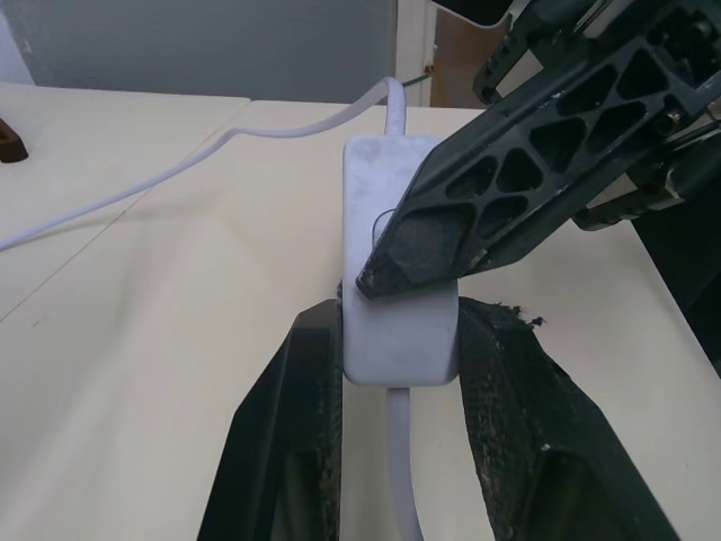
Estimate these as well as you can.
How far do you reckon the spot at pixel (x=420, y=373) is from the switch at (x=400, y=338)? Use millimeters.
8 mm.
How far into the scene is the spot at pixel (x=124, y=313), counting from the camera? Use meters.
0.257 m.
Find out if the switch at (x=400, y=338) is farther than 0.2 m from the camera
No.
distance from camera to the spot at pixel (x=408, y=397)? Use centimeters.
9.4 cm.
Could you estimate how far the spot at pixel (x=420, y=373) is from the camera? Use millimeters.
89 mm.
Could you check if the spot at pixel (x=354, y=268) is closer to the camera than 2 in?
No.
